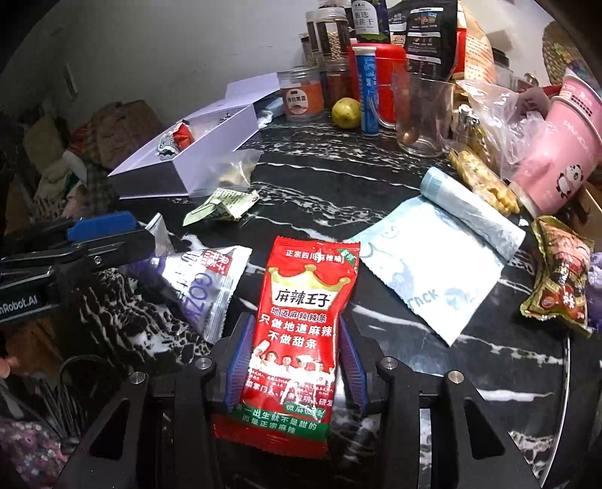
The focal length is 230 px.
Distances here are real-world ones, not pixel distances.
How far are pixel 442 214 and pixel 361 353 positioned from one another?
0.17 meters

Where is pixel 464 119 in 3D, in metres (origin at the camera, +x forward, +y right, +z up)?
(0.177, 0.190, 0.156)

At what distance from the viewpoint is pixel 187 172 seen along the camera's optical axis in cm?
27.1

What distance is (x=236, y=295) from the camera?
169 millimetres

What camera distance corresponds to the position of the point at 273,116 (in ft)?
1.46

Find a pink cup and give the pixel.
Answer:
(556, 150)

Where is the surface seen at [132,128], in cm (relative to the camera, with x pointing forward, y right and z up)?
(67.8, -69.4, 54.0)

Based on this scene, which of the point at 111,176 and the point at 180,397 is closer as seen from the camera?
the point at 180,397

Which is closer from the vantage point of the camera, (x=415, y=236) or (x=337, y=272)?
(x=337, y=272)

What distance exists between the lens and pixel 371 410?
0.06m

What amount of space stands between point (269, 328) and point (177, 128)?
18.61 inches

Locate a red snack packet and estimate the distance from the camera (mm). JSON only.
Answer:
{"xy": [301, 323], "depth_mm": 120}

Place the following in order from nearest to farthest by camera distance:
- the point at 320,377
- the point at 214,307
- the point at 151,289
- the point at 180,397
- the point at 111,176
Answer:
the point at 180,397 < the point at 320,377 < the point at 214,307 < the point at 151,289 < the point at 111,176

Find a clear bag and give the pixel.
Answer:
(236, 169)

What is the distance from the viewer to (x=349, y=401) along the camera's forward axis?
0.11 m

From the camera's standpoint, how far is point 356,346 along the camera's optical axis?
0.09 m

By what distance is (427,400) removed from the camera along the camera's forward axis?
62 mm

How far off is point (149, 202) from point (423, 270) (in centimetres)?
37.1

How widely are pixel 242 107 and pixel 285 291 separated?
0.40 meters

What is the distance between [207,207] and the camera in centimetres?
20.3

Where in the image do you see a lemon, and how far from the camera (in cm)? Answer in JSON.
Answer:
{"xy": [344, 112], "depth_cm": 30.6}

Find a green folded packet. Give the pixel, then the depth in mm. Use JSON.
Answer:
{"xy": [222, 203], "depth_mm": 200}

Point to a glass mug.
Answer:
(421, 112)
